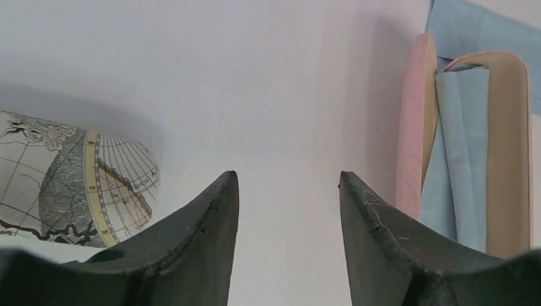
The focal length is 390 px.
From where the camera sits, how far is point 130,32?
0.842 feet

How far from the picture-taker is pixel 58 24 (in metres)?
0.249

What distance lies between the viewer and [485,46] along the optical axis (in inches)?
12.00

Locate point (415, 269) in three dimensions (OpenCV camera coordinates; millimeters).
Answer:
(23, 18, 61)

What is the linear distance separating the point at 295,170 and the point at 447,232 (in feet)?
0.373

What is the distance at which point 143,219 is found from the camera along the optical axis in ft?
0.708

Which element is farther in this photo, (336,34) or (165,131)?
(336,34)

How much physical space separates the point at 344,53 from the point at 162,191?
0.158m

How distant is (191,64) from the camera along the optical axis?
0.261m

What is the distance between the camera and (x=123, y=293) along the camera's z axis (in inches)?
1.99

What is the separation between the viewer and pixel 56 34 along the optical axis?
0.248m

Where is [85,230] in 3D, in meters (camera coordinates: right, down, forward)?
(-0.093, 0.039, 0.206)

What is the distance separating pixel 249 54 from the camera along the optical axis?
269 millimetres

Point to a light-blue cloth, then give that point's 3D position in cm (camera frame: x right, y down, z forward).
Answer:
(460, 152), at (13.2, -0.1, 26.4)

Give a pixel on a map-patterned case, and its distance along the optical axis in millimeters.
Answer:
(15, 174), 197 millimeters

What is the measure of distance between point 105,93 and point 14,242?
0.098m

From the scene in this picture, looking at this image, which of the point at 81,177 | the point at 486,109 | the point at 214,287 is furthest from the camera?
the point at 486,109

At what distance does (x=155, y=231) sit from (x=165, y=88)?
17.7 centimetres

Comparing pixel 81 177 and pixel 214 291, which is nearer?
pixel 214 291
